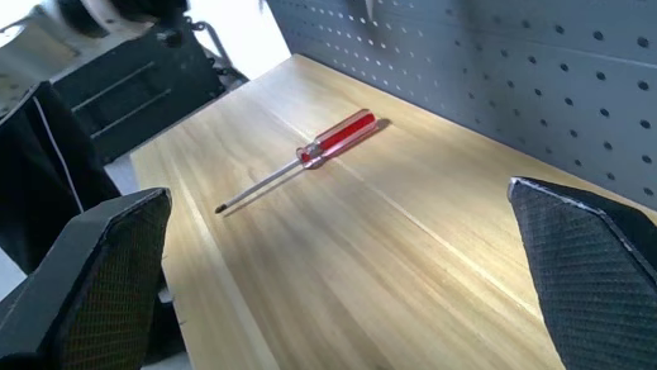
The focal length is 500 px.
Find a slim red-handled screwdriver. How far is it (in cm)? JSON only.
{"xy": [362, 122], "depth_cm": 48.9}
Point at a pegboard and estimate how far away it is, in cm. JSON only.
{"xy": [543, 20], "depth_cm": 28.9}
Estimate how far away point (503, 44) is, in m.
0.331
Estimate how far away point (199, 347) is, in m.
0.351
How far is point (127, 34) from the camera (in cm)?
30.8
